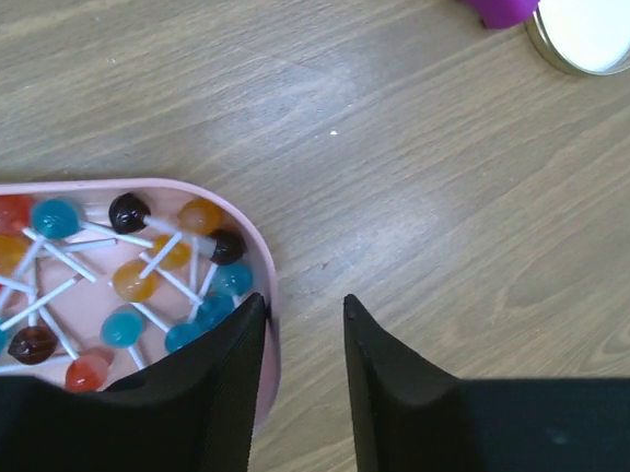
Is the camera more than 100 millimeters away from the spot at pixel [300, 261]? yep
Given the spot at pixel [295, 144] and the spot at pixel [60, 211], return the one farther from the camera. the spot at pixel [295, 144]
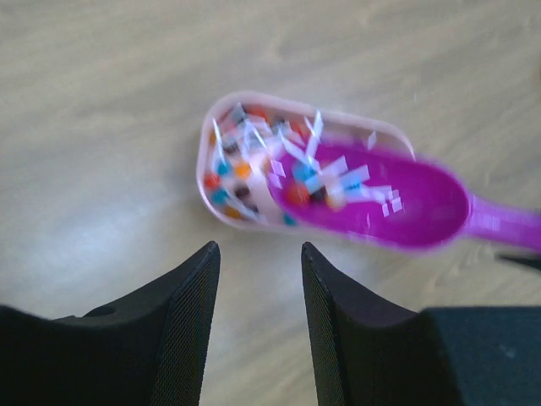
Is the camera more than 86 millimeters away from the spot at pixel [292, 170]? yep
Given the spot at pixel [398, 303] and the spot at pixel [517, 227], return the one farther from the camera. the spot at pixel [398, 303]
